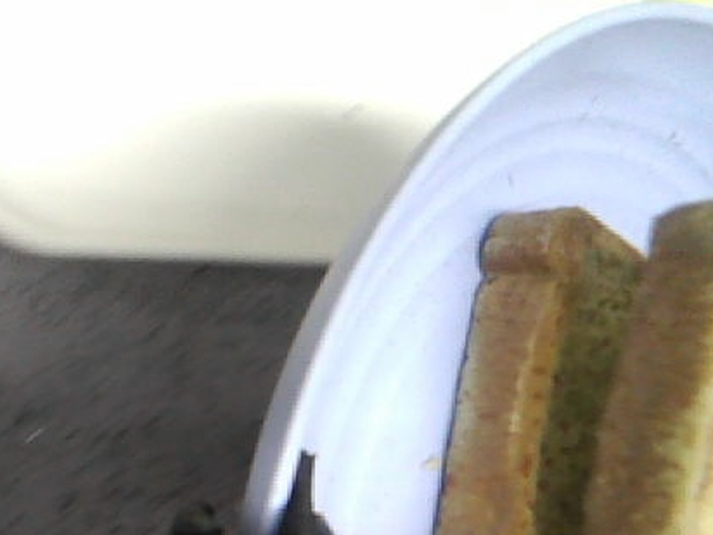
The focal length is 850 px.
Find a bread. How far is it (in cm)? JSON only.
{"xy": [554, 302], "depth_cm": 17.8}
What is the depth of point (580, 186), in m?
0.194
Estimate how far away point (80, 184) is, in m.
0.244
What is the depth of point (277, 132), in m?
0.283
